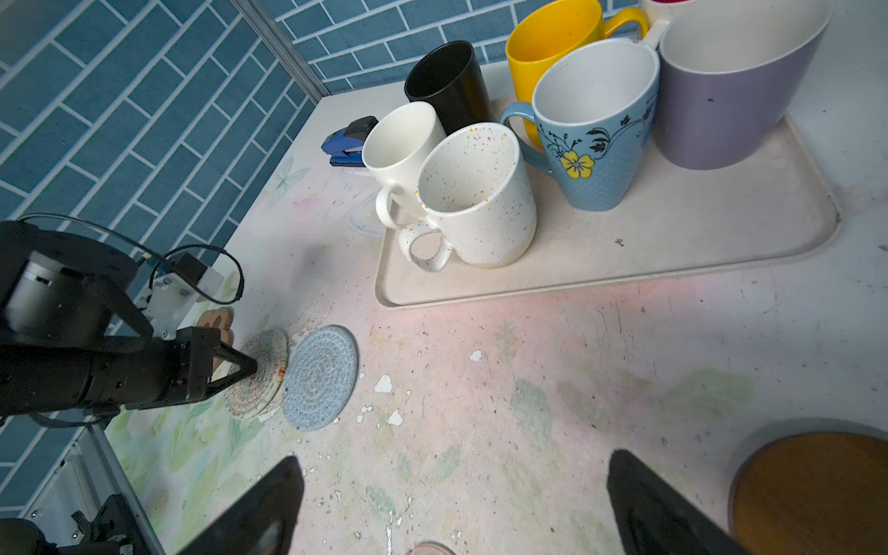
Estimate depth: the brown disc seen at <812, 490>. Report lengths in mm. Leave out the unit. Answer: 164
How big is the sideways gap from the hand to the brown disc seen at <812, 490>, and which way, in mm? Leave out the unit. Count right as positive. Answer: +191
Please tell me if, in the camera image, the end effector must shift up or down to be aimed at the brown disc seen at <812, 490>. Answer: down
